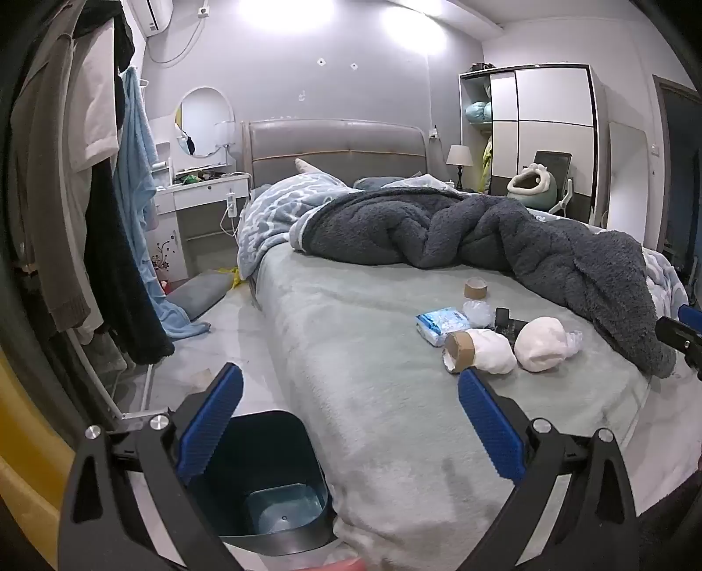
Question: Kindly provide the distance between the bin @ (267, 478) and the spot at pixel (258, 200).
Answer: Around 3.6 ft.

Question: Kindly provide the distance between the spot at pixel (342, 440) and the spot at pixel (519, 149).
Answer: Around 8.6 ft.

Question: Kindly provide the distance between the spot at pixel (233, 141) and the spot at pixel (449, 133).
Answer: Around 6.7 ft.

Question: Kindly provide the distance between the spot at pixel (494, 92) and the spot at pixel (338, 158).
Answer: Around 5.9 ft.

